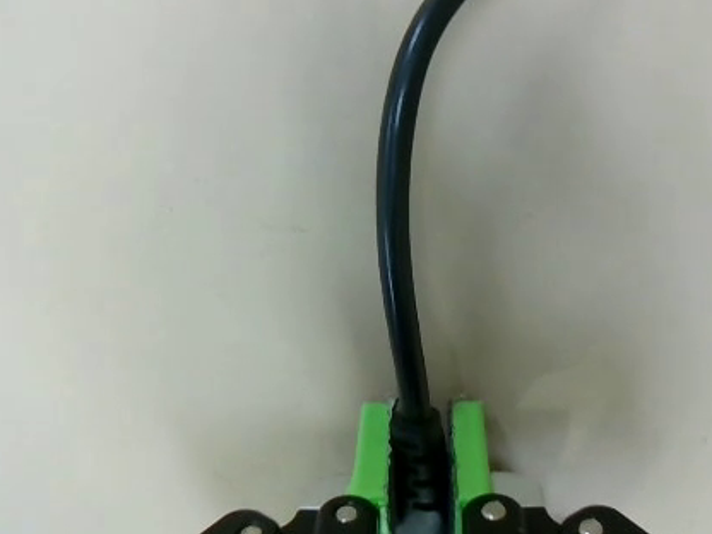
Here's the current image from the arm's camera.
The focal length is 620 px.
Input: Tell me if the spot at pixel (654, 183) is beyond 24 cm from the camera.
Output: No.
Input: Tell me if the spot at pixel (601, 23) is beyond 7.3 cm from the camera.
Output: Yes.
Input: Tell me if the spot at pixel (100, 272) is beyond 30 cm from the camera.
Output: No.
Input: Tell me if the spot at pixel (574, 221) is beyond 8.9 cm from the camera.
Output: Yes.
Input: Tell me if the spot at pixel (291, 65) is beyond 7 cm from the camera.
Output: Yes.
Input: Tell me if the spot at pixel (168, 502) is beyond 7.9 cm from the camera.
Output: Yes.
